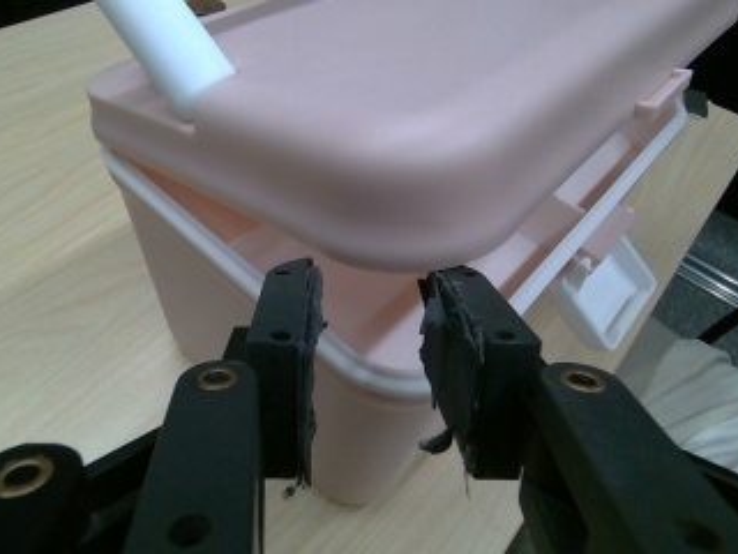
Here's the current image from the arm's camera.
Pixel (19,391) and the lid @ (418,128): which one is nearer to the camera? It's the lid @ (418,128).
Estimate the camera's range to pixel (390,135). Roughly 9.5cm from the viewpoint.
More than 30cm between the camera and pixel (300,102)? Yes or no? No
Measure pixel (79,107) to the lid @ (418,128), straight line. 41.1cm
